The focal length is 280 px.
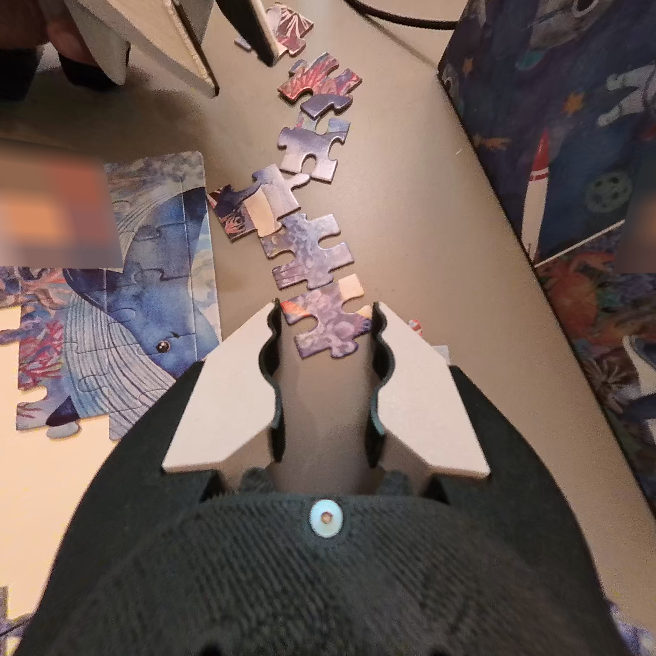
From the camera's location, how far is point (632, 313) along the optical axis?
0.123 meters

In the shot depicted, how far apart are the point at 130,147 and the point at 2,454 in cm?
18.6

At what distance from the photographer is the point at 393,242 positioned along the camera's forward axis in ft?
0.538

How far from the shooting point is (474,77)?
0.163 metres

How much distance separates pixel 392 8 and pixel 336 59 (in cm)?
6.3

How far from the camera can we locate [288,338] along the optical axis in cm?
15.2

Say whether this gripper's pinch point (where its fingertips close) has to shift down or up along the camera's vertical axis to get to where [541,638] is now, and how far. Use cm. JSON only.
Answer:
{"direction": "down", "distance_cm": 5.7}

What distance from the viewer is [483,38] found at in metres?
0.151

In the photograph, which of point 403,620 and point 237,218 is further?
point 237,218

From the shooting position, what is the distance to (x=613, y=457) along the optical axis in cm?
14.0

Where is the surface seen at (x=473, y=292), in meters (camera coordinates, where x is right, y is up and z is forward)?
(0.083, 0.020, 0.158)

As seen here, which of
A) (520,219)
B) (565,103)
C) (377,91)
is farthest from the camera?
(377,91)

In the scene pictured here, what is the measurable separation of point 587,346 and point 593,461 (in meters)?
0.059

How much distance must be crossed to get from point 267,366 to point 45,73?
264 mm

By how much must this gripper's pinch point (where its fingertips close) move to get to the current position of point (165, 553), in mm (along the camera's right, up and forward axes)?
(-27, -52, -107)

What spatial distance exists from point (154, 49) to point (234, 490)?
145mm

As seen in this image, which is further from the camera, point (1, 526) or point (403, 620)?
point (1, 526)

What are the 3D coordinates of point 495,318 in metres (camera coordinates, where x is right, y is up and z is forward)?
(0.094, 0.005, 0.155)

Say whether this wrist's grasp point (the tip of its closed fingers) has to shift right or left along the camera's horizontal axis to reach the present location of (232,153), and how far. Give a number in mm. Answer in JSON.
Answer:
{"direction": "left", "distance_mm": 60}

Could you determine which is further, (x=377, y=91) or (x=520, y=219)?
(x=377, y=91)

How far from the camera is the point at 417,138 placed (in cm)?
17.8

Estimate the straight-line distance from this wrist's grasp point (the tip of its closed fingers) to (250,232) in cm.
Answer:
6.4

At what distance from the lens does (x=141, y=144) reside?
0.175 meters

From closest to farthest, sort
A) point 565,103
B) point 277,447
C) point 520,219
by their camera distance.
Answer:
1. point 277,447
2. point 565,103
3. point 520,219

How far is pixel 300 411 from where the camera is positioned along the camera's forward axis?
0.474 ft

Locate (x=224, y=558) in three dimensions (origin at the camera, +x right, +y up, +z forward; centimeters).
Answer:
(-1.7, -3.8, 4.5)

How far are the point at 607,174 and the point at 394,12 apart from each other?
0.637ft
